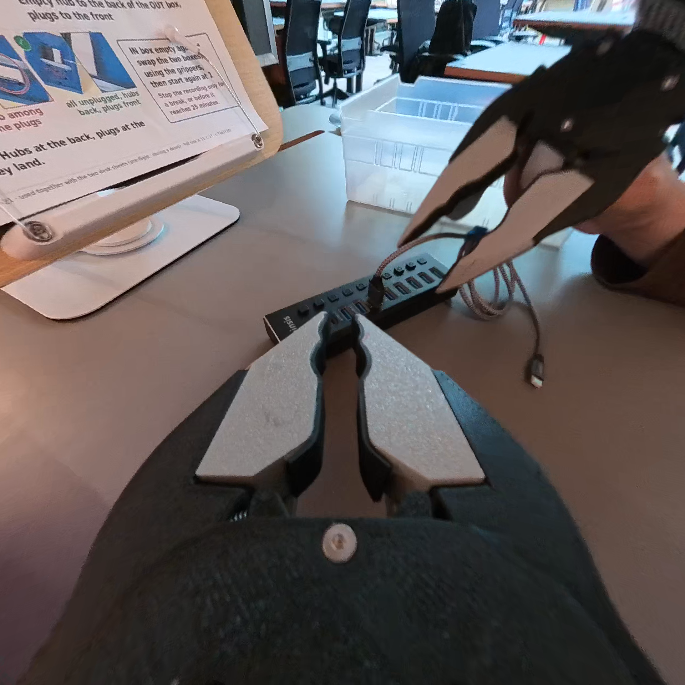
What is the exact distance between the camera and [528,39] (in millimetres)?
2244

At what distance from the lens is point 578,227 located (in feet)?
0.774

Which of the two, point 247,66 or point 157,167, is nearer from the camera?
point 157,167

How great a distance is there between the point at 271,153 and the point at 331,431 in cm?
29.6

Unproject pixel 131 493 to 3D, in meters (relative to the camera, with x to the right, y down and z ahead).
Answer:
(-0.045, 0.032, 0.061)

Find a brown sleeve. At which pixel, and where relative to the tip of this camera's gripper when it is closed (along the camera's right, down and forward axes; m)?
(658,278), offset (0.273, -0.040, 0.096)

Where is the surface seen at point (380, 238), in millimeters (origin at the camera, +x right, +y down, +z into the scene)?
(44, -121, 335)

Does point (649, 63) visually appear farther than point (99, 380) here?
No

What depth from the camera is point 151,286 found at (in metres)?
0.274

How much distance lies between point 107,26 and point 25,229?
0.164 meters

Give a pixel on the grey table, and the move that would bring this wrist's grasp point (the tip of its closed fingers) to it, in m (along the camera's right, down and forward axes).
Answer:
(185,370), offset (-0.117, 0.036, 0.063)

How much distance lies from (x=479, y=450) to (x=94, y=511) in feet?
0.660

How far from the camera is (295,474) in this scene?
7.0cm

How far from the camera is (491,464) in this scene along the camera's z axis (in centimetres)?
6.7

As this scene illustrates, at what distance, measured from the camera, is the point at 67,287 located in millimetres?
267

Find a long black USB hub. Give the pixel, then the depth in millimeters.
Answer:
(404, 287), 243 millimeters

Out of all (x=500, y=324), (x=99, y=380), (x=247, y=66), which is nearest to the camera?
(x=99, y=380)

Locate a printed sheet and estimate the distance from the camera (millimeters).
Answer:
(111, 111), 200 millimeters

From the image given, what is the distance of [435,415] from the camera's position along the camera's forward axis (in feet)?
0.260

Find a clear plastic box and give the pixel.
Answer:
(389, 148)

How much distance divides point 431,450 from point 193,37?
14.24 inches

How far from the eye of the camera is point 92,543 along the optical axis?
14.8 centimetres
